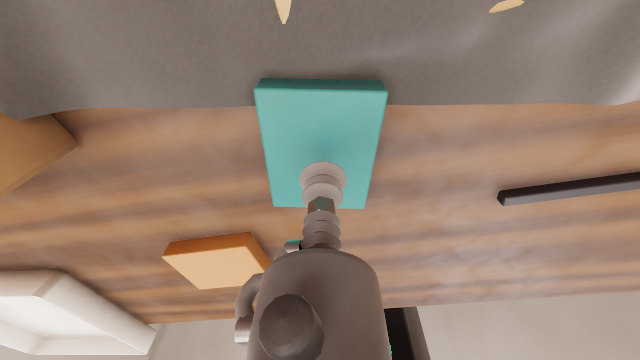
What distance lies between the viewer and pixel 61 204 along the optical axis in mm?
210

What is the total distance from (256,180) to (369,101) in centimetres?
10.7

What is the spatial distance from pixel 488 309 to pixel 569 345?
0.399m

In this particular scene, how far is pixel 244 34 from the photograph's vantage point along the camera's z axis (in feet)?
0.392

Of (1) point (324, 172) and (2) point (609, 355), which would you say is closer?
(1) point (324, 172)

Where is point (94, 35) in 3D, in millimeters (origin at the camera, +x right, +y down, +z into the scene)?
(-118, -75, 123)

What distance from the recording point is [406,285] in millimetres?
290

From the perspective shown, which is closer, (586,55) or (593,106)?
(586,55)

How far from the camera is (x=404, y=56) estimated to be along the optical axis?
4.86 inches

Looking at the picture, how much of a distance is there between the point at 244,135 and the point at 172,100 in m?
0.046

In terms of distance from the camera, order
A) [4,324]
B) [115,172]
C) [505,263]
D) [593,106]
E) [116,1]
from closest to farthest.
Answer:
[116,1] < [593,106] < [115,172] < [505,263] < [4,324]

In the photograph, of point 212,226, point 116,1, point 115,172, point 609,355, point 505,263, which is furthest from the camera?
point 609,355

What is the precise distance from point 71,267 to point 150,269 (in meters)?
0.095

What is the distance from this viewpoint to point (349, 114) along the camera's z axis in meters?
0.128

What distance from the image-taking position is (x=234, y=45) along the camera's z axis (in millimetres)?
124

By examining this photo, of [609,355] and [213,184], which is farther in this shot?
[609,355]

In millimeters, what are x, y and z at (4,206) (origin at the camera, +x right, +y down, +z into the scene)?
(-285, 24, 214)

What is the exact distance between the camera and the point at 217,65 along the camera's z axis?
0.430ft

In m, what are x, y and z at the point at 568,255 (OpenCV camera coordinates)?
(0.253, 0.077, 0.241)

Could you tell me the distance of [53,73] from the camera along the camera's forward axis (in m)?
0.134

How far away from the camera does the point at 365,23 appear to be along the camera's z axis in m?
0.109

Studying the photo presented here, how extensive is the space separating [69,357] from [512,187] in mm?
2309

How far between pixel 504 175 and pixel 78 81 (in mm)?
287
